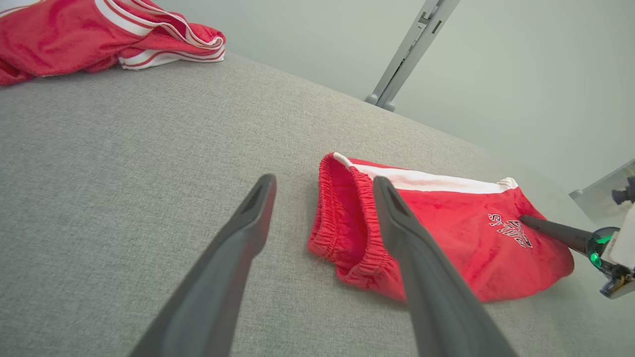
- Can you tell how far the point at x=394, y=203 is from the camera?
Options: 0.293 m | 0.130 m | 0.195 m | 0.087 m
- 0.087 m
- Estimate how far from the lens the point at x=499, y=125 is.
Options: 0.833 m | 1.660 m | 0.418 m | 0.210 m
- 0.833 m
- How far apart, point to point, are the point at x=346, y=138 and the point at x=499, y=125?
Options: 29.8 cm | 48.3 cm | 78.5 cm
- 78.5 cm
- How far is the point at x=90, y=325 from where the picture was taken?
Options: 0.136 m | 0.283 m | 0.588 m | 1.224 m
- 0.136 m
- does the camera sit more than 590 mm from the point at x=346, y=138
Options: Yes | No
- No
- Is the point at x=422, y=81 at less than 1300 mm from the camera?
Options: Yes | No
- Yes
